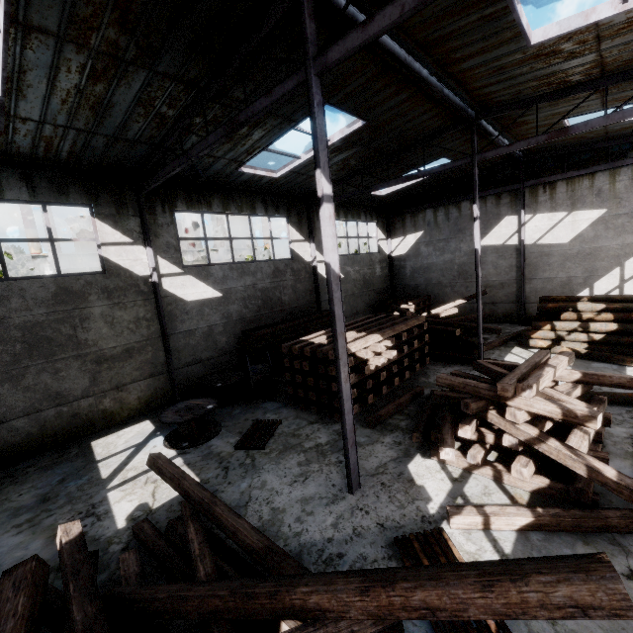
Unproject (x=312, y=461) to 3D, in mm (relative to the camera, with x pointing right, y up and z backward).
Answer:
(-100, -3269, -7141)

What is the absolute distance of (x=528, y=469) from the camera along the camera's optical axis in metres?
5.55

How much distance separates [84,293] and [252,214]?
23.3ft

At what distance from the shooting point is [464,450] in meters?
6.94

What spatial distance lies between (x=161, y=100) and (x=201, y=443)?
831 centimetres

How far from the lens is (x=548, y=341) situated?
41.5 ft

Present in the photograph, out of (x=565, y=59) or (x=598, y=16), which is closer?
(x=598, y=16)

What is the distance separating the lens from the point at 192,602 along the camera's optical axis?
3197 millimetres

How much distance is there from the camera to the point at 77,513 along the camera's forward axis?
6270 mm

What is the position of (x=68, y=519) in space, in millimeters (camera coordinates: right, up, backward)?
(-4798, -3936, -6129)

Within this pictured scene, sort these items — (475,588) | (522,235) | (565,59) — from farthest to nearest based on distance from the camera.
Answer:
(522,235)
(565,59)
(475,588)

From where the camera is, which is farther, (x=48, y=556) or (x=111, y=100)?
(x=111, y=100)

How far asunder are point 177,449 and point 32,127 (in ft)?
27.3

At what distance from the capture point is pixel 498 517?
484 cm

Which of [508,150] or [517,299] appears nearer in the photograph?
[508,150]

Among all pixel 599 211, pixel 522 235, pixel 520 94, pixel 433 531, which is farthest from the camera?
pixel 522 235

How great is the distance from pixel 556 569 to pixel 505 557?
3.24 metres

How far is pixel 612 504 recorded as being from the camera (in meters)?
5.12

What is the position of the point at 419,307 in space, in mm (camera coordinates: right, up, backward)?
(6266, 570, -19188)

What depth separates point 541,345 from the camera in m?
12.8

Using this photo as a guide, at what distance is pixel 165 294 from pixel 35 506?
21.7 ft

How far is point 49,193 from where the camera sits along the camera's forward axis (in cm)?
882

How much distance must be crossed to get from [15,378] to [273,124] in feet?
32.1
